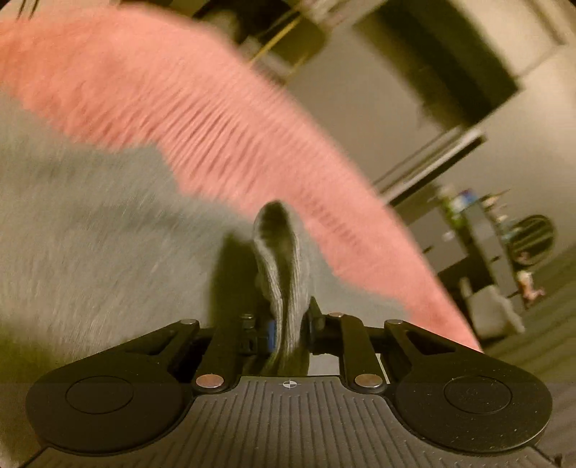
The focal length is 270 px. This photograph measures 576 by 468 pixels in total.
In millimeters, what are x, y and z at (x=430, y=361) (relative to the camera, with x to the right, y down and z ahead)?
(41, 36, 66)

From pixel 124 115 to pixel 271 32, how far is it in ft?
5.219

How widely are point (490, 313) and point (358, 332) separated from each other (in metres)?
1.724

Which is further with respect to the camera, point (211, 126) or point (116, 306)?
point (211, 126)

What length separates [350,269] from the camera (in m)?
0.358

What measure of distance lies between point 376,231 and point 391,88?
4.910 feet

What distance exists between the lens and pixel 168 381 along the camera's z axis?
0.194 ft

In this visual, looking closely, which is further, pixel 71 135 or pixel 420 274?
pixel 420 274

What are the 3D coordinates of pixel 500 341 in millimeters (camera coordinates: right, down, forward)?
(1387, 665, 1287)

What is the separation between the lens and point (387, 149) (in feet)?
5.601

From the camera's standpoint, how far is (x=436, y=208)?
1.371m

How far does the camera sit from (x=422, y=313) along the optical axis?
45.3cm

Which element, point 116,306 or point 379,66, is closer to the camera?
point 116,306

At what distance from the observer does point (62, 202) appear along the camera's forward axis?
12.3cm

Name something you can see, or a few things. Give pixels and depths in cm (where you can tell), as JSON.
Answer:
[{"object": "grey pants", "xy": [284, 266]}, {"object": "bedspread", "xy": [215, 119], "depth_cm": 31.6}, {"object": "fabric", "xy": [90, 234]}]

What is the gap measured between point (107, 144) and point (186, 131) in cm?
9.6

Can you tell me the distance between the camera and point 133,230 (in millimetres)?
150

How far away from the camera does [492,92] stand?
118.8 centimetres
